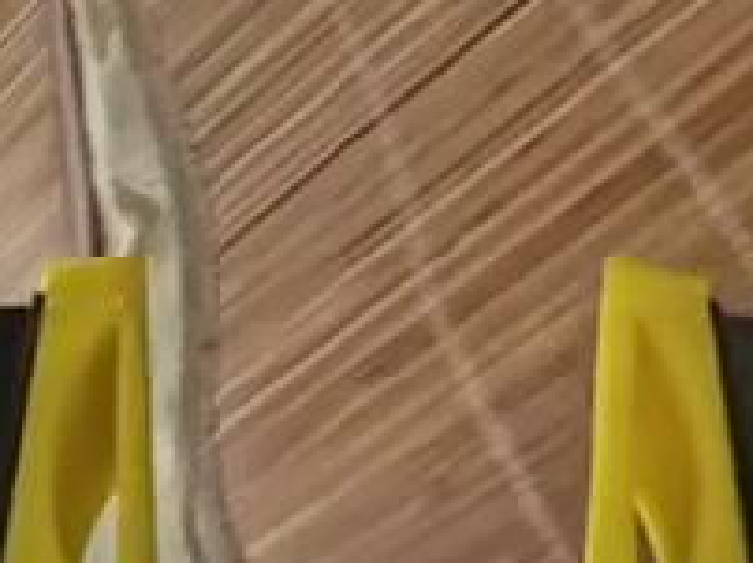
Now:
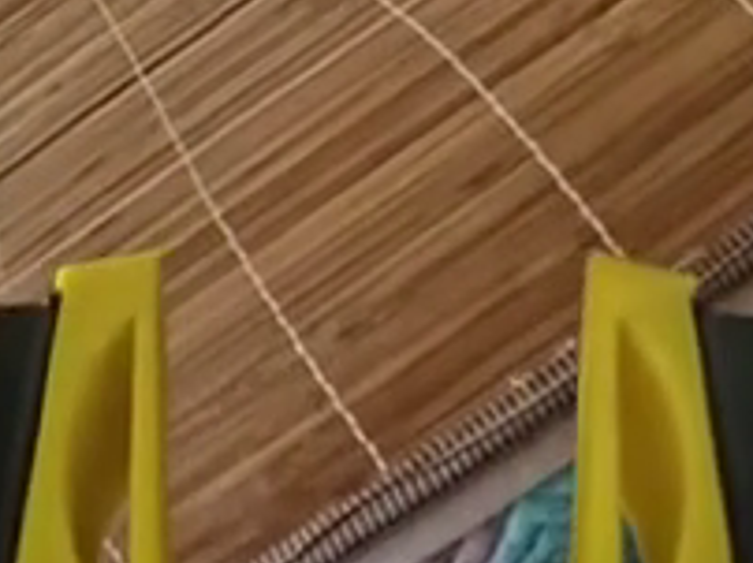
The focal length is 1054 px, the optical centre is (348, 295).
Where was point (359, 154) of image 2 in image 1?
out of view
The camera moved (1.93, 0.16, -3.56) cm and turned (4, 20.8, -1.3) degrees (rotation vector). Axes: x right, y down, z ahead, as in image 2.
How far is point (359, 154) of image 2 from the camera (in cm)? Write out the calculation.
Match in image 1: out of view, so can't triangulate
Depth ≈ 27.0 cm
